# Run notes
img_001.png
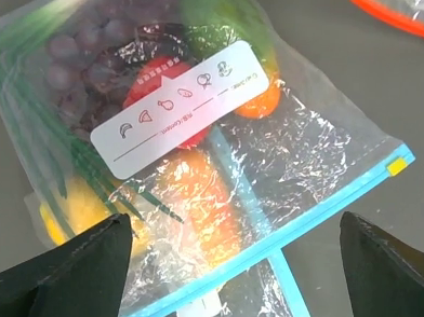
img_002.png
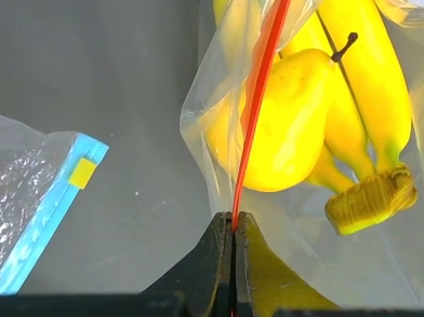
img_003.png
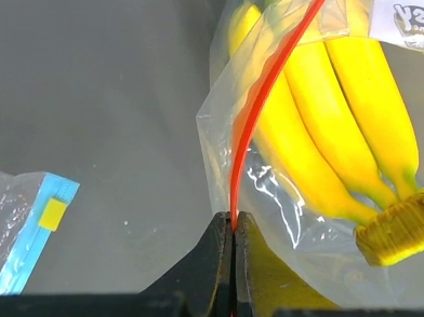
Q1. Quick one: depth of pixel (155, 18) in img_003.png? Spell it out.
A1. Two hundred ninety-one millimetres.

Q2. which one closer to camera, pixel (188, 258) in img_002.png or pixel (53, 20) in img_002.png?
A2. Pixel (188, 258) in img_002.png.

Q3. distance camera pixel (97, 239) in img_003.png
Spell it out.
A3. Two hundred ninety-three millimetres.

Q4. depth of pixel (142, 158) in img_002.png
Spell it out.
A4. Three hundred seven millimetres.

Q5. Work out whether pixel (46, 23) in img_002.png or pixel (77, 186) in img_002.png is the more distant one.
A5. Pixel (46, 23) in img_002.png.

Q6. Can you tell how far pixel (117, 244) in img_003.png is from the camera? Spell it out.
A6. Two hundred ninety-seven millimetres.

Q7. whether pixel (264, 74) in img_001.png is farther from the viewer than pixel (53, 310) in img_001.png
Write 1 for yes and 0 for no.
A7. 1

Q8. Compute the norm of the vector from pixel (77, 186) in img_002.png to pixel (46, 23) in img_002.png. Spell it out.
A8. One hundred twenty-two millimetres.

